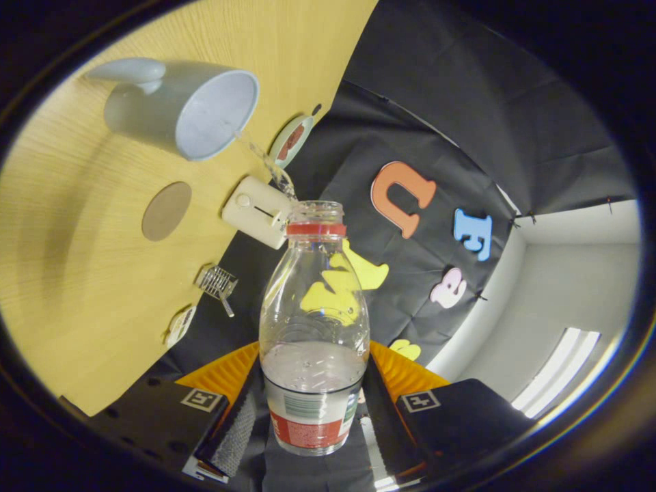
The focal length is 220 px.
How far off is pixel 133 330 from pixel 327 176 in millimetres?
808

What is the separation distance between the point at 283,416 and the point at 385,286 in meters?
0.92

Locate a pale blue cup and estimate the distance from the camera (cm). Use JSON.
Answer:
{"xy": [184, 109], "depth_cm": 7.2}

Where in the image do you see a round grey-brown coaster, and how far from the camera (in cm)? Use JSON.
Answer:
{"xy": [167, 210], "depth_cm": 24.2}

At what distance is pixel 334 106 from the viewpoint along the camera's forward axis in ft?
2.52

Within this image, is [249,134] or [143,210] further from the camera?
[249,134]

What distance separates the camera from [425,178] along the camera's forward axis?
0.92m

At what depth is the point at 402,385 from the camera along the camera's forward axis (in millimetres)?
78

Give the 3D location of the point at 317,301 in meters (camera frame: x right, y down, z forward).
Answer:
(-0.005, 0.029, 0.100)

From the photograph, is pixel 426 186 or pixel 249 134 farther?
pixel 426 186

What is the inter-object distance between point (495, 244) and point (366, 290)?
37.12 inches

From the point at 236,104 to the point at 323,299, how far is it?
0.15 m

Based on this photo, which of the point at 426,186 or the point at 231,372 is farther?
the point at 426,186

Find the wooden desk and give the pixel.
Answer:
(76, 273)

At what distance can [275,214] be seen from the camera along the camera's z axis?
438 millimetres

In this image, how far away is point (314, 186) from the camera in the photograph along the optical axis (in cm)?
80.4

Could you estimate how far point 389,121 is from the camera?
2.733 feet

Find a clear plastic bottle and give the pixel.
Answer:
[315, 320]

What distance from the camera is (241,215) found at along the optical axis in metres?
0.43

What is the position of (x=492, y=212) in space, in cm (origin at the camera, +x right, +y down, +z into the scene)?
(100.0, -24.4, 107.6)

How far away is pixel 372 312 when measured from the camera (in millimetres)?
966
